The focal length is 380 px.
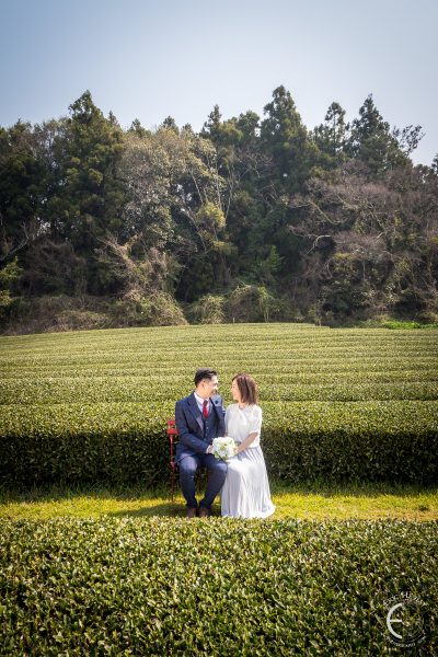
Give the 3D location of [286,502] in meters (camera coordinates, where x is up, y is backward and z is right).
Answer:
(-2.59, -5.66, 1.00)

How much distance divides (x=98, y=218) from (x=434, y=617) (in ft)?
121

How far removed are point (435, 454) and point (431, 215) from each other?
33.1 m

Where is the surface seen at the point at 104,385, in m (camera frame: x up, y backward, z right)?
(-1.48, -9.76, -2.94)

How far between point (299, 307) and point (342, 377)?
80.9 ft

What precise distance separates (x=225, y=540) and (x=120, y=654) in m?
1.06

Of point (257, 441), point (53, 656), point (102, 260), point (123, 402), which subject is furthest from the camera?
point (102, 260)

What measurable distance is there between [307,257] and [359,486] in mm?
31664

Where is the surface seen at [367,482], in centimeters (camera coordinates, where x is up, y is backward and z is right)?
(-245, -605, 236)

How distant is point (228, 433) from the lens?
536cm

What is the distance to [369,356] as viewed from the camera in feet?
45.8

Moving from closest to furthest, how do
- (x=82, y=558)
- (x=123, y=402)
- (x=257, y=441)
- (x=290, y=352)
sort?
1. (x=82, y=558)
2. (x=257, y=441)
3. (x=123, y=402)
4. (x=290, y=352)

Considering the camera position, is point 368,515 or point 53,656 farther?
point 368,515

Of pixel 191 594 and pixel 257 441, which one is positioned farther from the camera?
pixel 257 441

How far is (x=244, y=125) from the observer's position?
41656mm

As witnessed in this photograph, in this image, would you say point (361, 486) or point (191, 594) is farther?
point (361, 486)

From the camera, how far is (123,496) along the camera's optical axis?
5930 millimetres

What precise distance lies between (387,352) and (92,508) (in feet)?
41.4

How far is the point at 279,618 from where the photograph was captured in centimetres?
233

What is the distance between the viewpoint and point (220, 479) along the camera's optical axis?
4988 mm

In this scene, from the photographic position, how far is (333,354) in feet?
47.7

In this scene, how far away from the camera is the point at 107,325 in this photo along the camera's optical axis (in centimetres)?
3141

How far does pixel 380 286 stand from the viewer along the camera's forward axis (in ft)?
107
